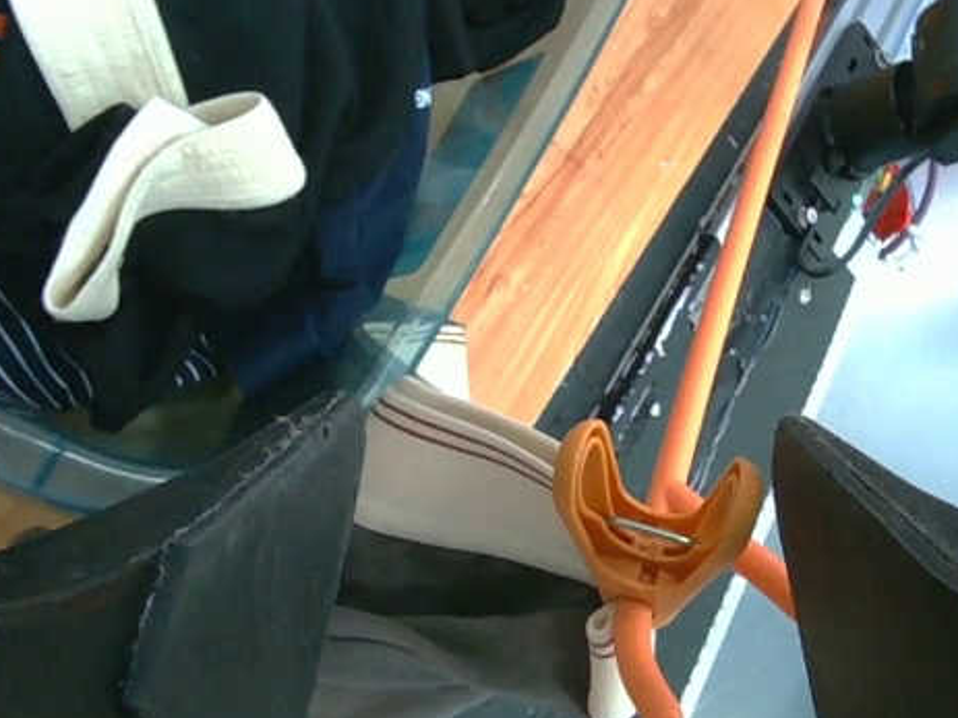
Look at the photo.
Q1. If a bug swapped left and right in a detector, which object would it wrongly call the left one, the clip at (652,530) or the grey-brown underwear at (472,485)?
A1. The clip.

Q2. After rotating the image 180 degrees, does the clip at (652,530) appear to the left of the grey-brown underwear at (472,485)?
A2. Yes.

